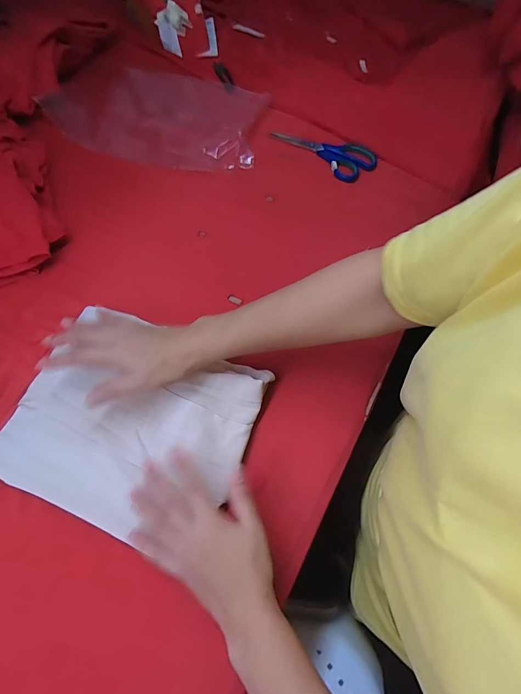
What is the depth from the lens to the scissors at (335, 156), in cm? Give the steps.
Edge pixels: (271, 136), (373, 151)
True size parallel to the image plane ~ 17.1 cm
Apparent size = sqrt((373 - 271)**2 + (151 - 136)**2) = 103 px
Focal length ~ 350 px
Distance = focal length * true size / apparent size = 350 * 17.1 / 103 = 58.1 cm
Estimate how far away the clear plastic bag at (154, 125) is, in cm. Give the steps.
Edge pixels: (37, 98), (248, 136)
True size parallel to the image plane ~ 36.4 cm
Apparent size = sqrt((248 - 37)**2 + (136 - 98)**2) = 214 px
Distance = focal length * true size / apparent size = 350 * 36.4 / 214 = 59.5 cm
